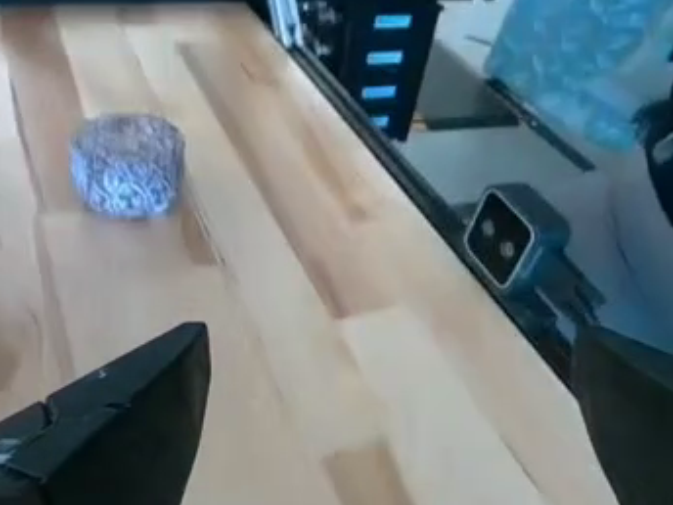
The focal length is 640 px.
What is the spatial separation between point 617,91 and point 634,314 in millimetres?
2269

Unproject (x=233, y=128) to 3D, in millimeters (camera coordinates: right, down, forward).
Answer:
(-74, -90, 458)

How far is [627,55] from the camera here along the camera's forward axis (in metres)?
2.239

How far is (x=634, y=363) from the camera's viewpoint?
0.089 m

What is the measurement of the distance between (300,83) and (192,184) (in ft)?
0.574

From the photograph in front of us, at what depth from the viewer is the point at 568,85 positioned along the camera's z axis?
8.146 feet

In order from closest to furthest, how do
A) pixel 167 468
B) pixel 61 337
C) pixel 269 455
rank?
pixel 167 468 → pixel 269 455 → pixel 61 337

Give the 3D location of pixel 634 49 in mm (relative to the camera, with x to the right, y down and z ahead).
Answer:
(1047, -710, 2210)

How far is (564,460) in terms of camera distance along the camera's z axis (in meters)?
0.281

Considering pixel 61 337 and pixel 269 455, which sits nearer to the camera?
pixel 269 455

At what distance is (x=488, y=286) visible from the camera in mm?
360

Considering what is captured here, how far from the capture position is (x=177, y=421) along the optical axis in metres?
0.090

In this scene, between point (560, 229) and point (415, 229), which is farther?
point (415, 229)

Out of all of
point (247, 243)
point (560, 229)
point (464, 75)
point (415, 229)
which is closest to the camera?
point (560, 229)

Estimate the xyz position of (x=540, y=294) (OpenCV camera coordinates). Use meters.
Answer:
(0.109, 0.022, 0.337)

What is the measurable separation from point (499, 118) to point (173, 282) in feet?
7.835

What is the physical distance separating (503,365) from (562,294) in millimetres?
48

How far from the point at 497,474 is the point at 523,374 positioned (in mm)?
62

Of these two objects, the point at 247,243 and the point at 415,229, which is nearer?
the point at 247,243

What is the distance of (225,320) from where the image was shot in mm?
317

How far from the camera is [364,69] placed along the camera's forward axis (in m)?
0.743

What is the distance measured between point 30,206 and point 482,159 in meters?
2.044

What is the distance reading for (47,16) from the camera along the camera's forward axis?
55.6 centimetres
